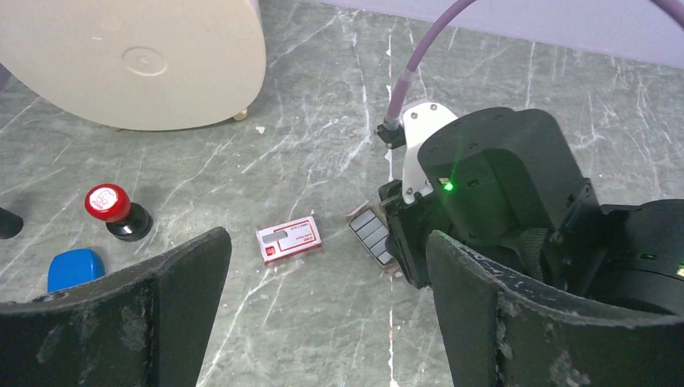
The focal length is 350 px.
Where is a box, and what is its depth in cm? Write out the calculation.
Location: (287, 239)
Edges: (261, 247), (317, 230)
Apparent span = sqrt((317 - 261)**2 + (247 - 230)**2) = 59 px
Real span ~ 6.6 cm
Distance = focal length * real span / apparent span = 350 * 6.6 / 59 = 39.2 cm
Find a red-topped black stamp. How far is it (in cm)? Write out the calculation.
Location: (109, 208)
Edges: (106, 225), (130, 199)
Apparent span = sqrt((130 - 106)**2 + (225 - 199)**2) = 35 px
Real span ~ 3.3 cm
Distance = focal length * real span / apparent span = 350 * 3.3 / 35 = 33.0 cm
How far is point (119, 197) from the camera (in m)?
0.329
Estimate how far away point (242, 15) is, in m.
0.302
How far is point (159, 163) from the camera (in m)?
0.427
